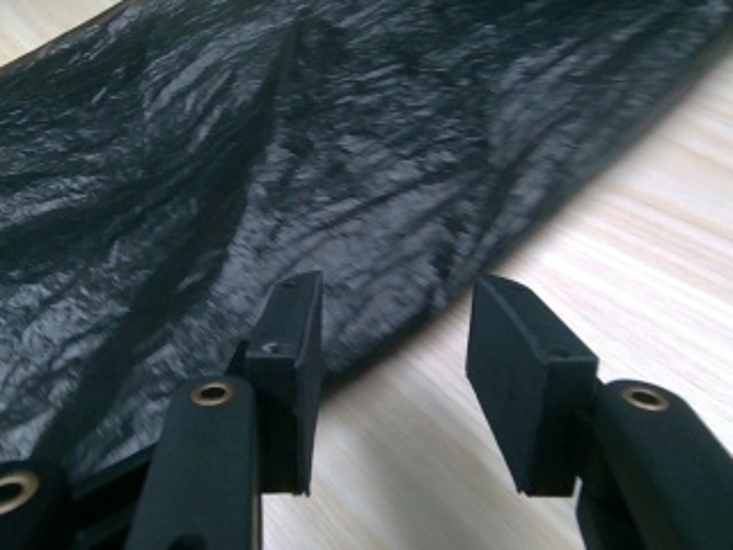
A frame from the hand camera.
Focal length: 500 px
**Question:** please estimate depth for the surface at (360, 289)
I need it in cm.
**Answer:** About 13.9 centimeters

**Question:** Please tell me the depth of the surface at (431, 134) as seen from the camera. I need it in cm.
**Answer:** About 16.8 centimeters

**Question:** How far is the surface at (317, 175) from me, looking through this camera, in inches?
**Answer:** About 6.4 inches

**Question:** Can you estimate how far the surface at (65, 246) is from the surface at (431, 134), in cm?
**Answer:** About 12.7 centimeters

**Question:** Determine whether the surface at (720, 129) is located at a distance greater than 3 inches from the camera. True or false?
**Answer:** True

